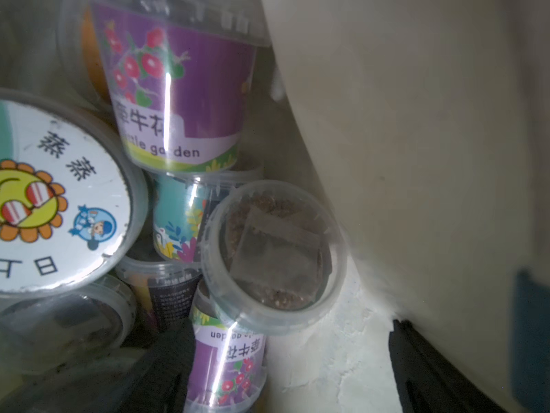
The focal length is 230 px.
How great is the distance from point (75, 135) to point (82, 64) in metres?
0.053

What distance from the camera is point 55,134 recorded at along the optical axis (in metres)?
0.107

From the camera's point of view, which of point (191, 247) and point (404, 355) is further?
point (191, 247)

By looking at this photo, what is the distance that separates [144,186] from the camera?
0.123 metres

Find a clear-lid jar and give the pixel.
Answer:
(274, 257)

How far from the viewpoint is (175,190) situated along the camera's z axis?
11.6cm

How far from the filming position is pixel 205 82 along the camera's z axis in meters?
0.092

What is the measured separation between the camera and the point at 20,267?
0.384 feet

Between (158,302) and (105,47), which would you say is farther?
(158,302)

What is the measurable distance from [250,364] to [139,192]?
4.20 inches

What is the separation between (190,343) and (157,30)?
11.4cm

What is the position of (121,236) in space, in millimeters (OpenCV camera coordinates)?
(-78, 14, 124)

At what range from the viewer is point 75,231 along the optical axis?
0.391 ft

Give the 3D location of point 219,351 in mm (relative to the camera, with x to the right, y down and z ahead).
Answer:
(-30, 73, 129)

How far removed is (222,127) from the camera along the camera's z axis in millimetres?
104

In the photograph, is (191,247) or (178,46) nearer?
(178,46)

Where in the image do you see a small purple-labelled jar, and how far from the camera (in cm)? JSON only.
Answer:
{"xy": [231, 365], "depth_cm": 13.1}

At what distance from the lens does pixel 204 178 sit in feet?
0.365

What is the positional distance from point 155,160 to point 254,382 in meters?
0.129

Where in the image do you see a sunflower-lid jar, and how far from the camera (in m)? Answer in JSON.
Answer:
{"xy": [34, 193], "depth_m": 0.111}
